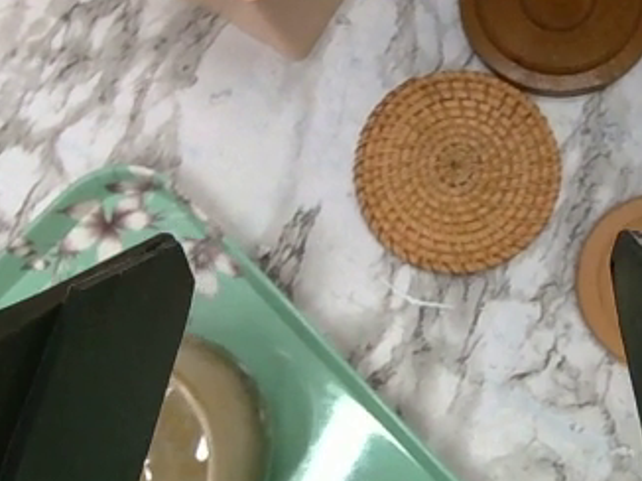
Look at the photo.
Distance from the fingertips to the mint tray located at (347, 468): 10.5 inches.
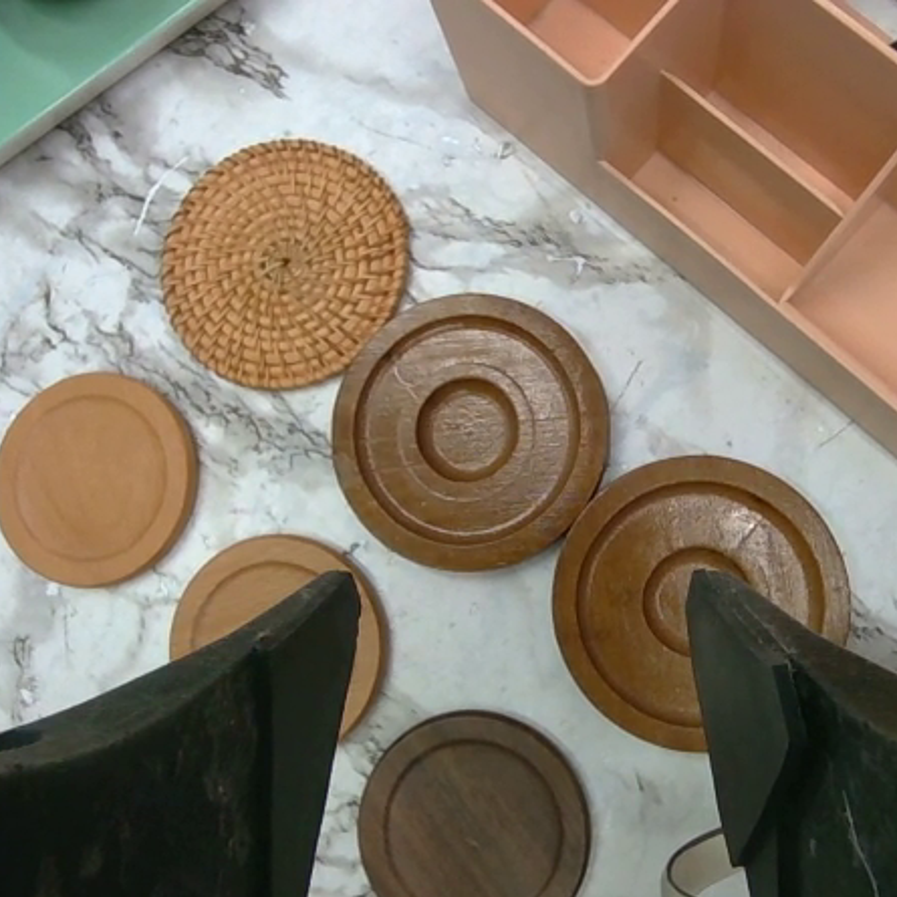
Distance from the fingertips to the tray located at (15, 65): 14.7 inches.
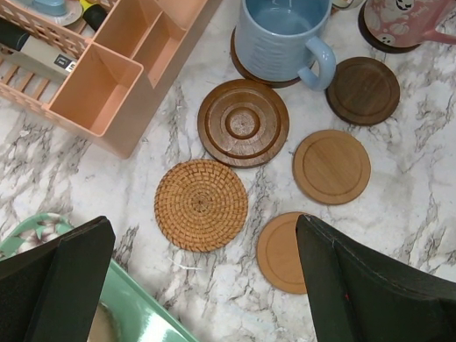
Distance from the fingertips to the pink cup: 13.8 inches.
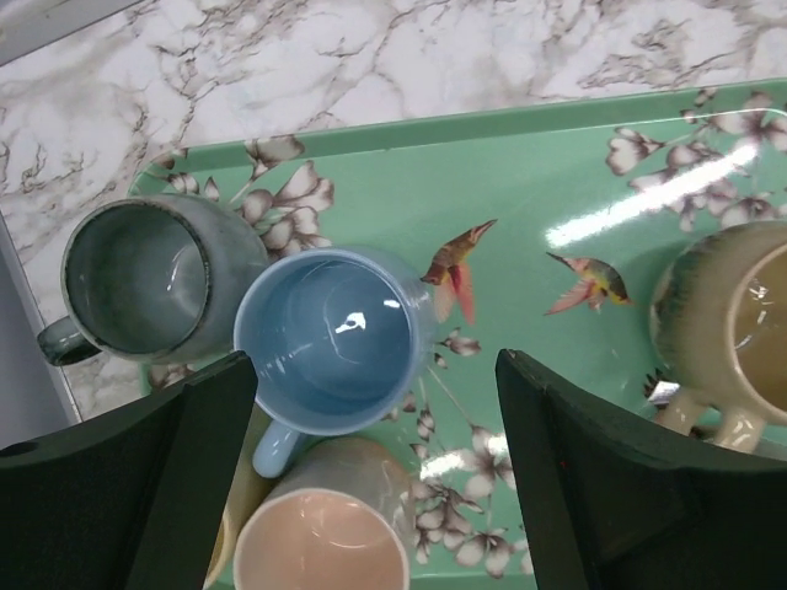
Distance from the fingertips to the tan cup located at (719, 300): 6.6 inches.
